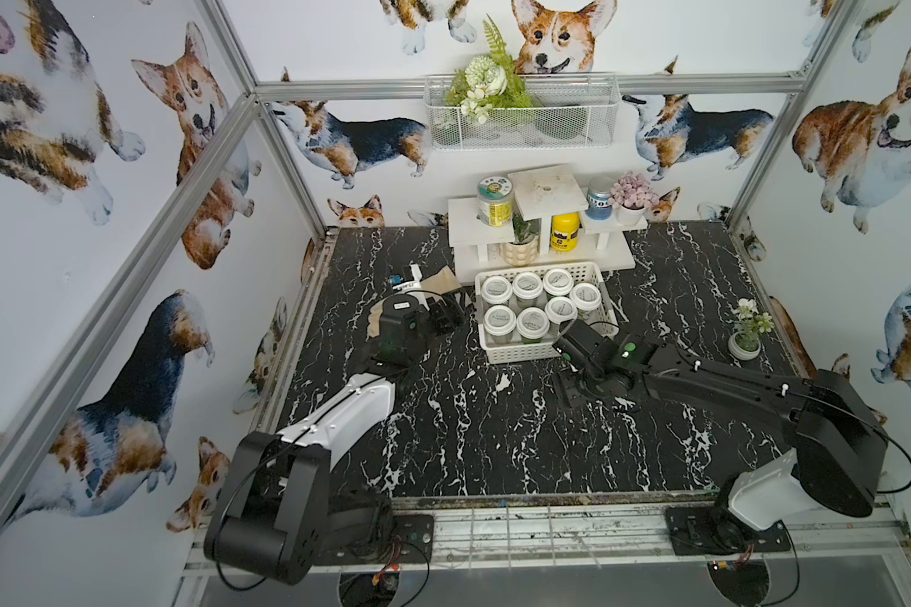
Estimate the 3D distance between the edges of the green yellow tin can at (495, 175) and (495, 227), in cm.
11.6
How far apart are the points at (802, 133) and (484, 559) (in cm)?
110.7
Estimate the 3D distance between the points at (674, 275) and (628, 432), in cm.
44.1
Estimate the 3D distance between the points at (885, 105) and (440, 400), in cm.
100.8
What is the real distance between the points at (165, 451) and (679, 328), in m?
1.01
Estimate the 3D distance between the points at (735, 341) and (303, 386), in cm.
94.6
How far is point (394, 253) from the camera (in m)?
1.19
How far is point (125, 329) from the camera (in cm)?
58.6
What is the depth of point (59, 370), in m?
0.51
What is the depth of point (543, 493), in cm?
80.6
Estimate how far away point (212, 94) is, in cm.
83.5
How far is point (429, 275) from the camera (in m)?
1.12
